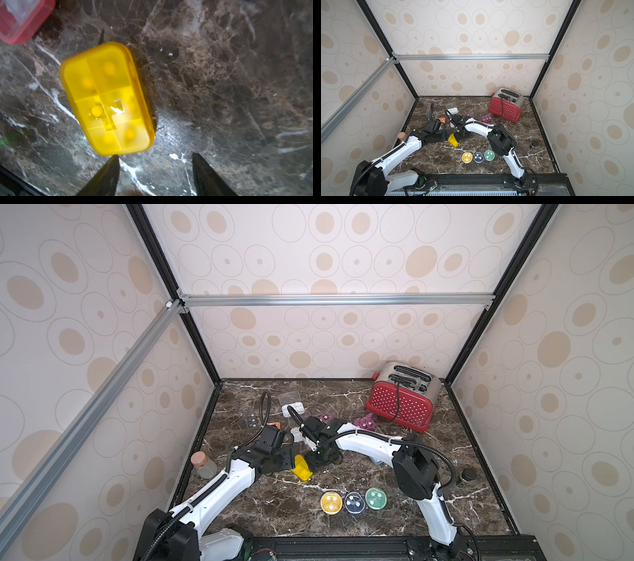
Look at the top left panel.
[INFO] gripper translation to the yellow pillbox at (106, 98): Left 4.6 centimeters / up 4.2 centimeters / forward 2.6 centimeters.
